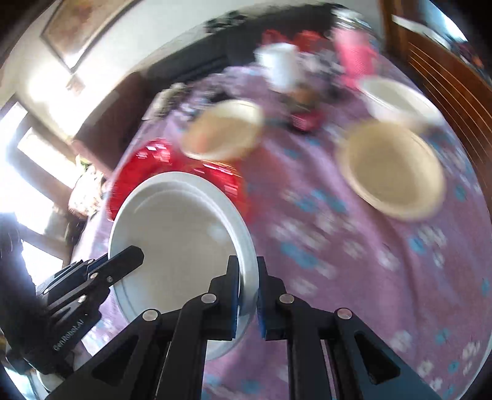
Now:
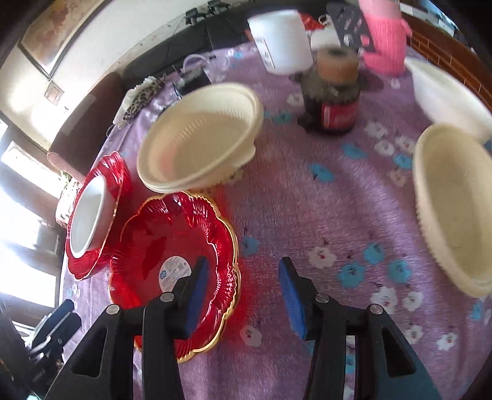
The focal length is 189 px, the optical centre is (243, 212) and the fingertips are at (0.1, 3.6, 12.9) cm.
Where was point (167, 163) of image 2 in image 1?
[201, 145]
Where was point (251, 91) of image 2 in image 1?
[258, 104]
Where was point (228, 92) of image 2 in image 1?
[243, 106]
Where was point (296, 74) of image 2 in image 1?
[284, 96]
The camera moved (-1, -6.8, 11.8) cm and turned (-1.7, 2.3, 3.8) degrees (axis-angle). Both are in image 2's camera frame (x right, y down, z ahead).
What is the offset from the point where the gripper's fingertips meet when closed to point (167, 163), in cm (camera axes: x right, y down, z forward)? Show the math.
Match in image 1: (201, 145)
Lens distortion: too large to triangulate
Depth by eye: about 21.4 cm
Right of the camera: about -9.4 cm
Down from the camera: about -6.1 cm
From the fingertips = (right, down, depth) - fingertips = (-9.4, -6.1, 21.4) - (0.1, 3.6, 12.9) = (-9.5, -9.7, 8.5) cm
Would closing now pinch that exact spot? no
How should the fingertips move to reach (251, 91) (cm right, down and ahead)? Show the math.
Match in image 1: (258, 104)
Lens distortion: too large to triangulate
Depth by eye: about 16.0 cm
Right of the camera: about 0.9 cm
Down from the camera: about -12.1 cm
From the fingertips = (right, down, depth) - fingertips = (0.9, -12.1, 16.0) - (0.1, 3.6, 12.9) = (0.8, -15.7, 3.1) cm
Would closing now pinch that exact spot? no
